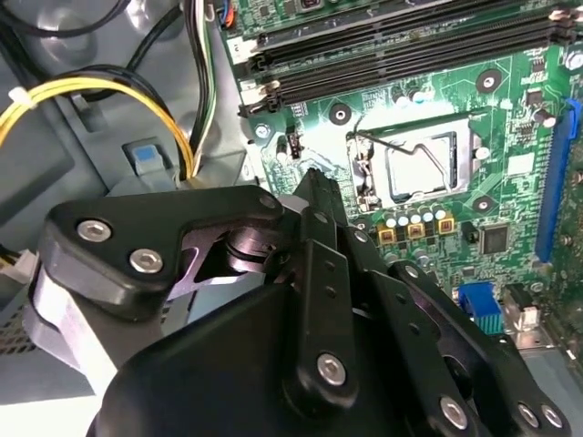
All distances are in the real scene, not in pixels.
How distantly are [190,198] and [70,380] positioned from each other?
2.60 inches

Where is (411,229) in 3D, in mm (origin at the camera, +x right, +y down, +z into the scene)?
(75, 8, 223)

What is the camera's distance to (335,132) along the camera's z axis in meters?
0.198

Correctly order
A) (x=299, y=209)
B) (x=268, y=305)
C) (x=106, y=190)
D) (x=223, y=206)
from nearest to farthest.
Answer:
(x=268, y=305)
(x=223, y=206)
(x=299, y=209)
(x=106, y=190)

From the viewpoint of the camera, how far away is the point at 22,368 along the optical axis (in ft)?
0.374

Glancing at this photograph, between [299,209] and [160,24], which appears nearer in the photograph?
[299,209]

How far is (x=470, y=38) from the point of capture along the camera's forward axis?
0.165 metres

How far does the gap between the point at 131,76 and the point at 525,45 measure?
17.5 centimetres

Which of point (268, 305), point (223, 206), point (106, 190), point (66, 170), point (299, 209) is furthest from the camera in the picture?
point (106, 190)

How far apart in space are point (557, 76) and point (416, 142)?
72 mm

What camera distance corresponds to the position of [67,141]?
21.3 centimetres

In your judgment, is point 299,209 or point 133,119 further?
point 133,119

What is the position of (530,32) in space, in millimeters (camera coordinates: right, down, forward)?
(109, -83, 161)

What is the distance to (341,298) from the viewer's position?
3.27 inches

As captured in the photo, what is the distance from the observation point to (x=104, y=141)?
8.58 inches

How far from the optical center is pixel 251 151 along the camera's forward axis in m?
0.217

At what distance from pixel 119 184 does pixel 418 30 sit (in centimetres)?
18.8

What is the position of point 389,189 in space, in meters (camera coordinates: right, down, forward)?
(0.058, -0.016, 0.211)

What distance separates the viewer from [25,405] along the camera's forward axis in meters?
0.102

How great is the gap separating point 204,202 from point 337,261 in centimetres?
4.0

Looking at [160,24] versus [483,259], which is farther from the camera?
[483,259]

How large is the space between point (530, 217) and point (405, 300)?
0.573 ft

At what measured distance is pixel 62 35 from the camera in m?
0.186
